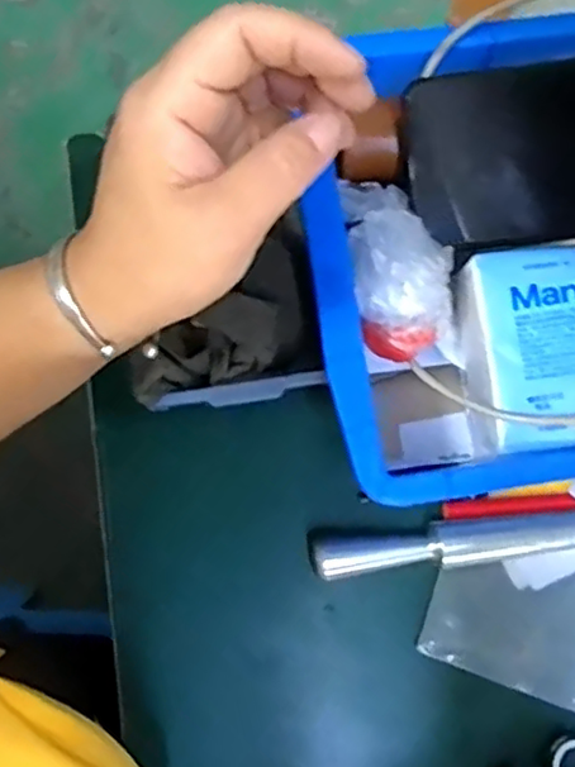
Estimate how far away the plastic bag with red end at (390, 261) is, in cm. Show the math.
Endpoints: (377, 184), (406, 364)
Actual size ≈ 8.2 cm
Apparent size = sqrt((406 - 377)^2 + (364 - 184)^2) = 182 px
Focal length ≈ 740 px
Distance = focal length * actual size / apparent size = 740 * 8.2 / 182 = 33.3 cm
